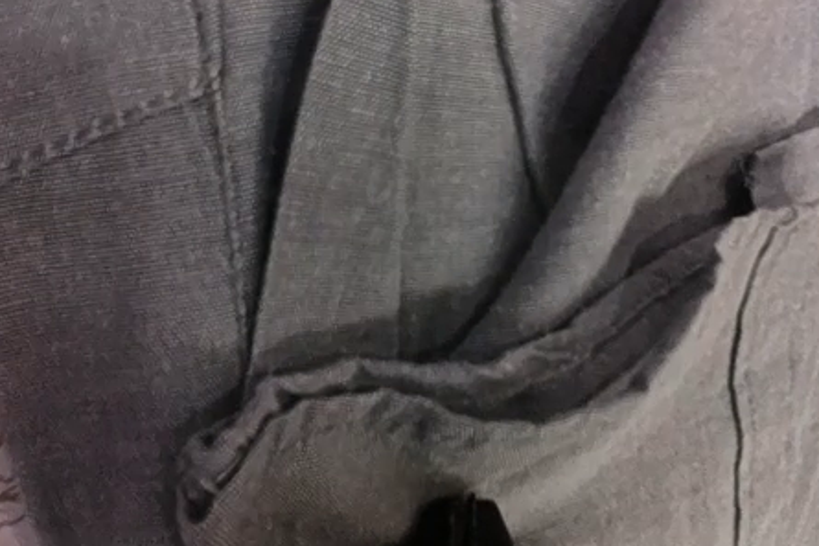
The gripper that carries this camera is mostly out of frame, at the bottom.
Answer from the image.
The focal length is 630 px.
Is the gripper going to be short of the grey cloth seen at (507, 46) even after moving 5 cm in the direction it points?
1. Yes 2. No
2.
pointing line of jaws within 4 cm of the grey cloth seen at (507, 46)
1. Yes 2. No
2.
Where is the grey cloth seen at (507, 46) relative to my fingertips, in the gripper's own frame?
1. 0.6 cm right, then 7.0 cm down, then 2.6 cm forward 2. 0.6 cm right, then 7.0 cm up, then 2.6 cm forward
2.
